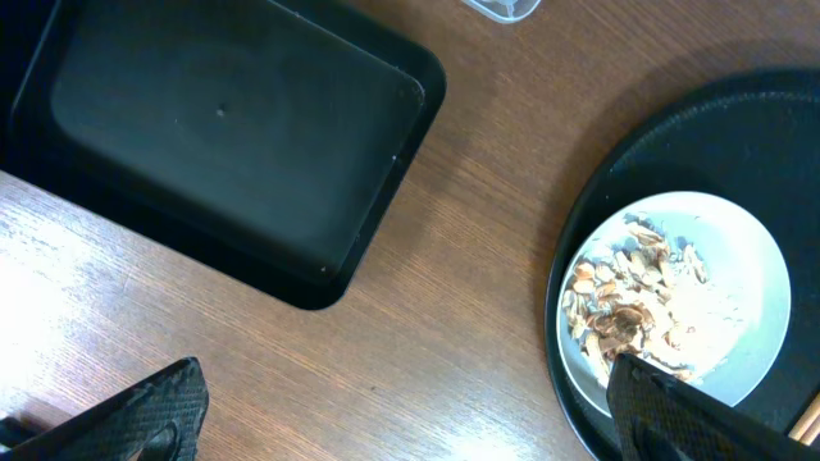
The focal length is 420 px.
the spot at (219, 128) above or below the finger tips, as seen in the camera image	above
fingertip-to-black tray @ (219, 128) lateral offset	left: 13.6 cm
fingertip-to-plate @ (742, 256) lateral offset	right: 26.2 cm
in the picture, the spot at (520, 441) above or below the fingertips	below
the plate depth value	32.6 cm
